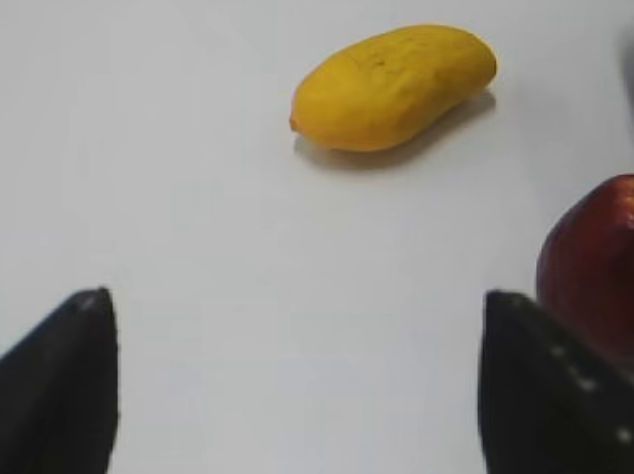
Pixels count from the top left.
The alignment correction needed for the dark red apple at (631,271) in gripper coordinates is 14 centimetres right and 10 centimetres down.
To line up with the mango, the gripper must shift right.
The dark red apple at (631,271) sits 26 centimetres from the gripper's fingertips.
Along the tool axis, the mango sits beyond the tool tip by 32 centimetres.
